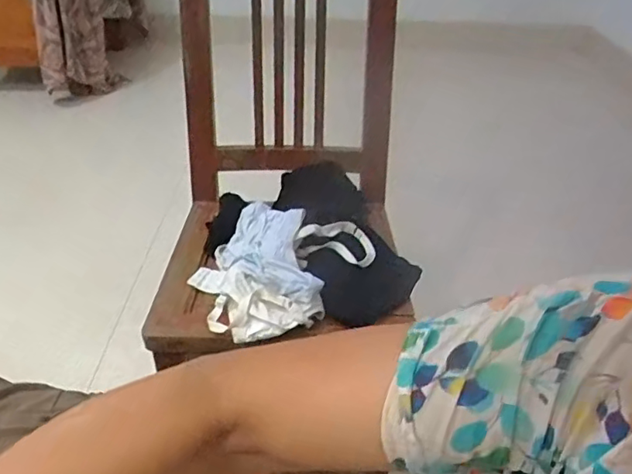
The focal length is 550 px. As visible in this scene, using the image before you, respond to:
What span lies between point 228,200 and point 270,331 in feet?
1.16

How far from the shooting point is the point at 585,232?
1.38 m

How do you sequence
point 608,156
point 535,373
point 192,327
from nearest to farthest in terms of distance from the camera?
1. point 535,373
2. point 192,327
3. point 608,156

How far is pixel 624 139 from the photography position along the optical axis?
1.47 metres

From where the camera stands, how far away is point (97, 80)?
2367 mm

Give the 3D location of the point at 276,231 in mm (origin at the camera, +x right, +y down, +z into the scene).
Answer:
(-59, -8, 827)

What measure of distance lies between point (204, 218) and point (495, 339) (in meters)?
0.77

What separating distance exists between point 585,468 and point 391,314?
1.731ft

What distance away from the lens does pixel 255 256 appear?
0.76 meters

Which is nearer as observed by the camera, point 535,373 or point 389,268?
point 535,373

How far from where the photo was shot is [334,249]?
85.3 cm

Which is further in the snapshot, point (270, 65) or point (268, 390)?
point (270, 65)

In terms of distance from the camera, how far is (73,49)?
2.21 metres

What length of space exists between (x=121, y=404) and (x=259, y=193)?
74.4cm

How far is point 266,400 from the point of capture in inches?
11.77

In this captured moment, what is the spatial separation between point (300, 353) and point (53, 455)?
0.432 feet

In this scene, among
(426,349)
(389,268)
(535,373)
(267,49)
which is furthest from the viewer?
(267,49)

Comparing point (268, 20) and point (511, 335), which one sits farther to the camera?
point (268, 20)

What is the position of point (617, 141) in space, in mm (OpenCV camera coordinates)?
(811, -257, 1472)

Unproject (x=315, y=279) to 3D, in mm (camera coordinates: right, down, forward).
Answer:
(-1, 57, 731)

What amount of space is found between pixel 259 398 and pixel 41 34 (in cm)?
223.9

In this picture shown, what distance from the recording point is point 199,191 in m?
0.99

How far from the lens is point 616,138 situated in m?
1.48
